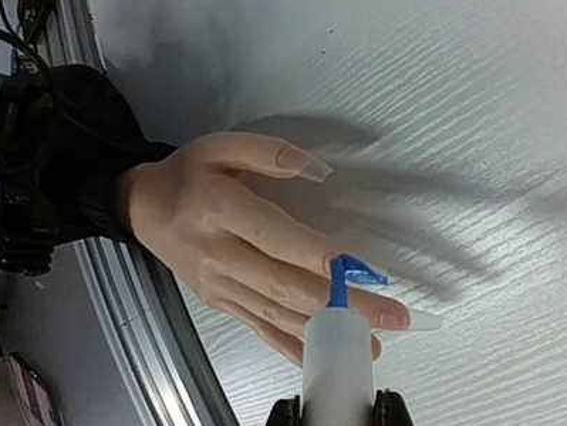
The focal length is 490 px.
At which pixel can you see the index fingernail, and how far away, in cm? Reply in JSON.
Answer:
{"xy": [373, 277], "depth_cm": 14.6}

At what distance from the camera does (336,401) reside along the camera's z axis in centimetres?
9.0

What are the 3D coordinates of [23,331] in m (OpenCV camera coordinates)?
(-0.346, 0.161, 0.579)

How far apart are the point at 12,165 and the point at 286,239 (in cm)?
15.6

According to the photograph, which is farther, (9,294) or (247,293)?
(9,294)

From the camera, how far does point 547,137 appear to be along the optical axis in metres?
0.164

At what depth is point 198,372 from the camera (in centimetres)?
33.3

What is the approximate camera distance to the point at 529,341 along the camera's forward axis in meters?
0.180

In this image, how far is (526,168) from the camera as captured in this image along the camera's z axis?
17.2cm

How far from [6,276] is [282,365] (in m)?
0.464

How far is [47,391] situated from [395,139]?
535mm

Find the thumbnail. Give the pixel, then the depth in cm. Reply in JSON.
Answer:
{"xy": [307, 166], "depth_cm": 19.4}

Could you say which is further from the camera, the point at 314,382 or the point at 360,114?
the point at 360,114

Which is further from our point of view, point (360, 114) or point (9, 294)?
point (9, 294)

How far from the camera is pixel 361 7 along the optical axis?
0.689ft

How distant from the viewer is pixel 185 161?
242 mm

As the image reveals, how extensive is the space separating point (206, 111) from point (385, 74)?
123 millimetres

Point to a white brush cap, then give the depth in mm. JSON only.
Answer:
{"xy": [337, 399], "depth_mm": 90}

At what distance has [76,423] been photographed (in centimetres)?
51.0

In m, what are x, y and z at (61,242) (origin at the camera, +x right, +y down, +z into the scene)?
(-0.138, 0.020, 0.284)
